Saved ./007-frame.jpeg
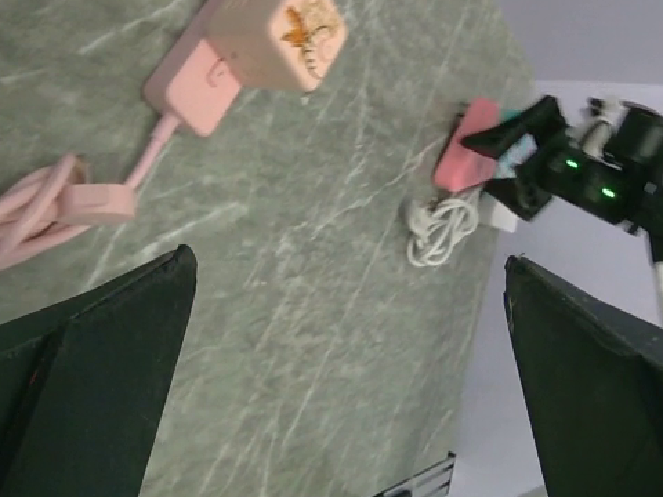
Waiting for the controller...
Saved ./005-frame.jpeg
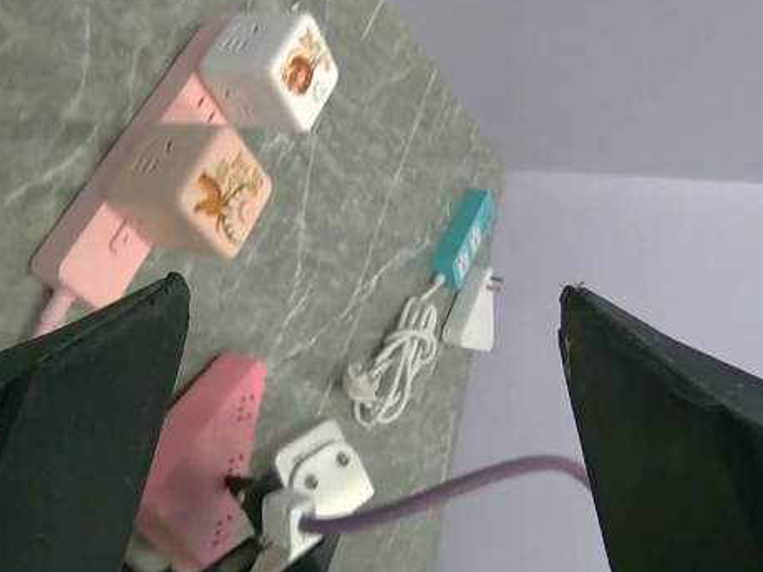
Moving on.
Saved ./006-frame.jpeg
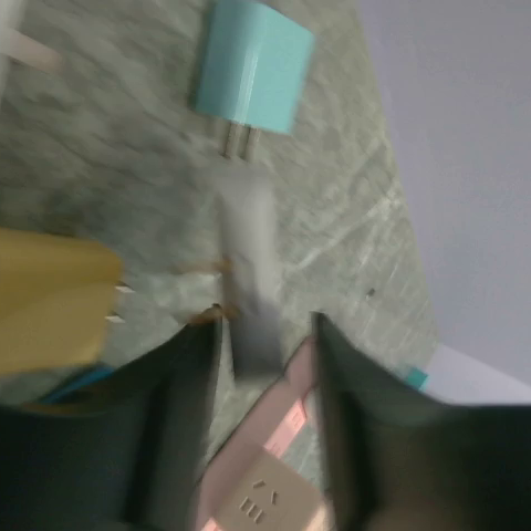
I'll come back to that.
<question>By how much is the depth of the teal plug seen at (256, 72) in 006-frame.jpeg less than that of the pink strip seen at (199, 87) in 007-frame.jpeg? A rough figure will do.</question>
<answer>17 centimeters</answer>
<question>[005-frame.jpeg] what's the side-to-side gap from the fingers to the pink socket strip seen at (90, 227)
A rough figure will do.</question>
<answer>16 centimeters left</answer>
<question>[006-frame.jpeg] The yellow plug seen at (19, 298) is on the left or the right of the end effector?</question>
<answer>left</answer>
